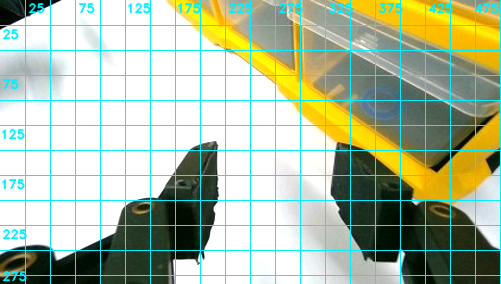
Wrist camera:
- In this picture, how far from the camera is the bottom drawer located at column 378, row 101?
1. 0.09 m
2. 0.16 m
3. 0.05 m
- 2. 0.16 m
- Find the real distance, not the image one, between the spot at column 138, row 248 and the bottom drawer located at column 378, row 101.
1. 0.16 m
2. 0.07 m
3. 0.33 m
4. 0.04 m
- 1. 0.16 m
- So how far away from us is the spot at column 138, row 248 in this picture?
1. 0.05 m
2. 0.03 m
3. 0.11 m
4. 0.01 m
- 1. 0.05 m
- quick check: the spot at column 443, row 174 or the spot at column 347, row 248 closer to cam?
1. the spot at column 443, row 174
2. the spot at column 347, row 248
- 1. the spot at column 443, row 174
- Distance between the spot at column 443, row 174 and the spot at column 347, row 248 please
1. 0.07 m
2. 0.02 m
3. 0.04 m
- 1. 0.07 m
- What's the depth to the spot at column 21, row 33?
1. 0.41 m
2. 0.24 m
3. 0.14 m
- 1. 0.41 m
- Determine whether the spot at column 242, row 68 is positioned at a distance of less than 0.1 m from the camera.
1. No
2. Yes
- 1. No
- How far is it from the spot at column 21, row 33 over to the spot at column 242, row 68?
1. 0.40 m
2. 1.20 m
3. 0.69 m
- 1. 0.40 m
